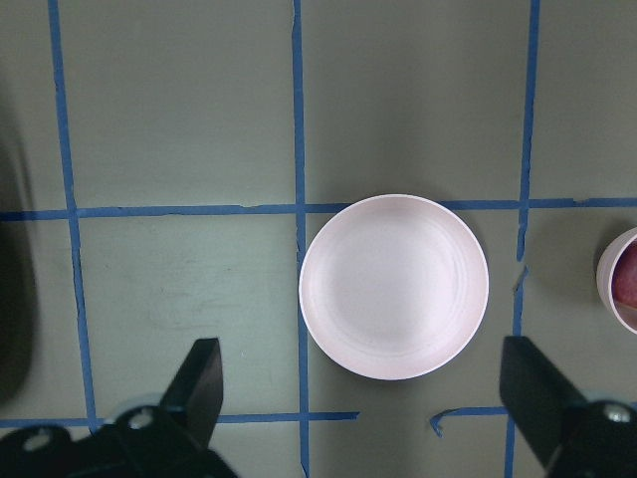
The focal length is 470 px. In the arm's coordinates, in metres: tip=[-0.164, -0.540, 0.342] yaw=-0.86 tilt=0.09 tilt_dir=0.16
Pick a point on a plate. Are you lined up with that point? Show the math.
Plate: at (394, 286)
Where the gripper would land: (329, 235)
Gap right in the picture ≈ 0.070 m
Gap up in the picture ≈ -0.060 m
Picture right, in the arm's axes = (cos(yaw), sin(yaw)) = (cos(-0.86), sin(-0.86)) = (0.652, -0.758)
Picture up, in the arm's axes = (-sin(yaw), cos(yaw)) = (0.758, 0.652)
Move = gap right × picture right + gap up × picture up = 0.070 × (0.652, -0.758) + (-0.060) × (0.758, 0.652) = (0.000, -0.092) m
Goal = tip + move = (-0.164, -0.540) + (0.000, -0.092) = (-0.164, -0.632) m
Length of the move = √(0.000² + (-0.092)²) = 0.092 m
Lined up (within 0.02 m)? 0.092 ≥ 0.02, so no
